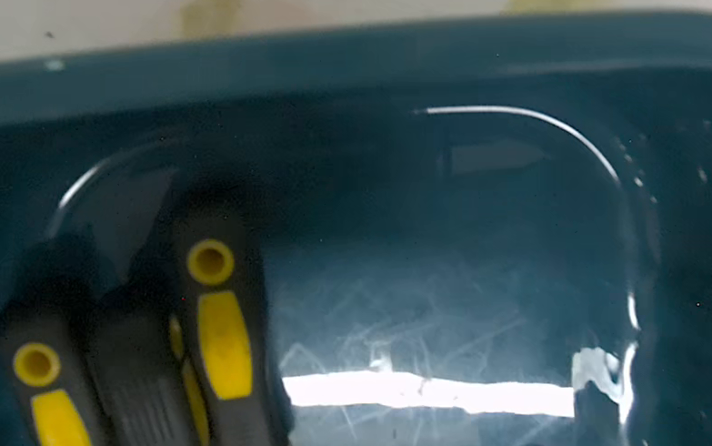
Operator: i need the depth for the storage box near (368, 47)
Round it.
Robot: Approximately 6 centimeters.
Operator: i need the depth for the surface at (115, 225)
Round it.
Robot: Approximately 13 centimeters.
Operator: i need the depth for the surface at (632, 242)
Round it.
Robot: Approximately 13 centimeters.
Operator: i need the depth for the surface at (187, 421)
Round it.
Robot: Approximately 13 centimeters.
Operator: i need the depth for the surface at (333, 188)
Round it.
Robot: Approximately 13 centimeters.
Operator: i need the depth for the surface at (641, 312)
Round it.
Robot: Approximately 14 centimeters.
